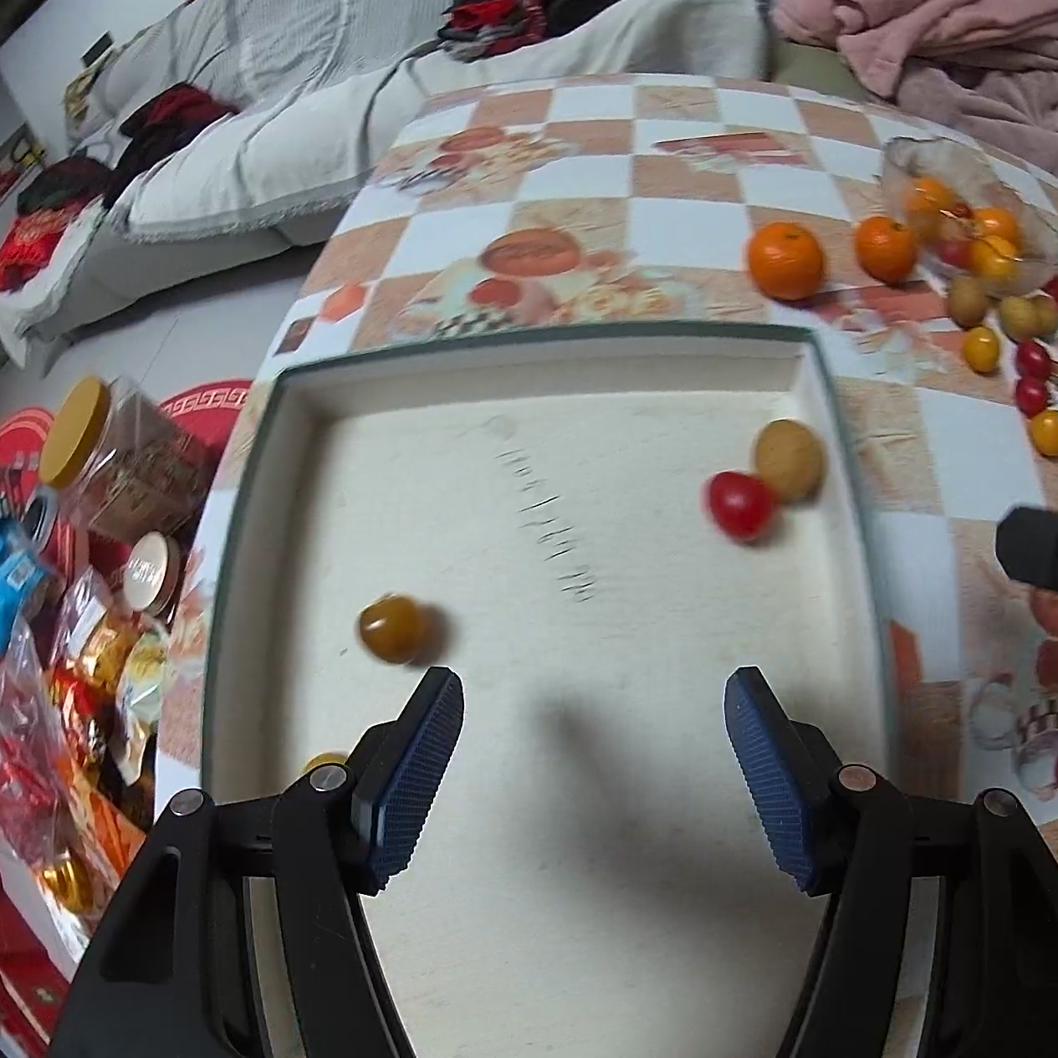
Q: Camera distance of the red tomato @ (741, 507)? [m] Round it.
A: 0.15m
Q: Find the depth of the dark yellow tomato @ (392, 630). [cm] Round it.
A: 15cm
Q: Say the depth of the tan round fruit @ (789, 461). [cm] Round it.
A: 16cm
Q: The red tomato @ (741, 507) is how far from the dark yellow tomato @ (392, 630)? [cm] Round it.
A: 11cm
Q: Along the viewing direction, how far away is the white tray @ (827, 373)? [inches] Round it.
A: 6in
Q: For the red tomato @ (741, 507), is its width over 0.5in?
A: Yep
